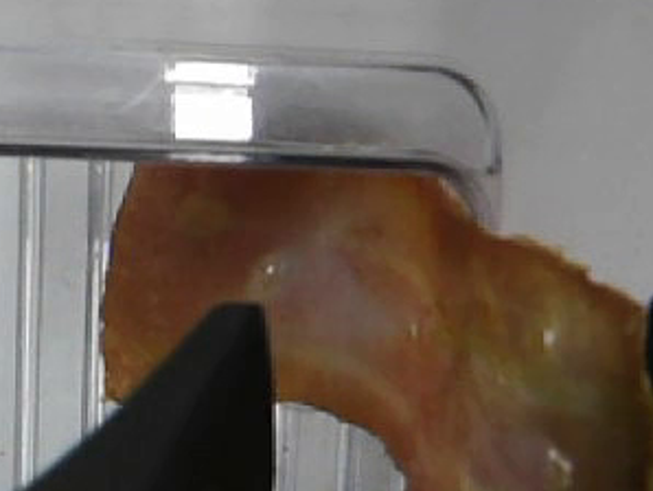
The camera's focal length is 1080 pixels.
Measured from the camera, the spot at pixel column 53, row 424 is 7.8 inches away.
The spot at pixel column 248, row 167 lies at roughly 7.1 inches from the camera.
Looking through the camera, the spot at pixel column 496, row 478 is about 5.0 inches away.
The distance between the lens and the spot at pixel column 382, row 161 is 6.9 inches.
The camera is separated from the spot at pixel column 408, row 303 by 6.8 inches.
